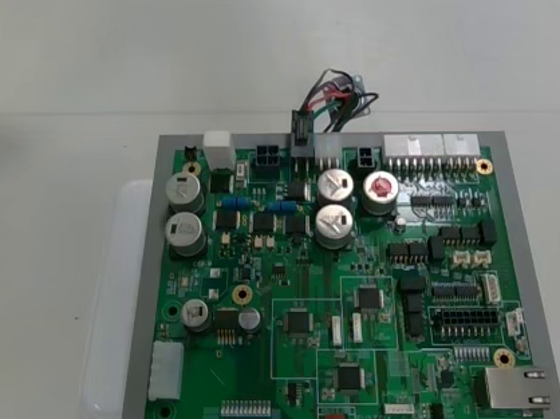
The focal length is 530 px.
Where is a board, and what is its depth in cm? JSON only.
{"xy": [433, 297], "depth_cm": 25.0}
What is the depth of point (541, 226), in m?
0.413
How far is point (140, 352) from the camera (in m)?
0.243
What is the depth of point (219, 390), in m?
0.234
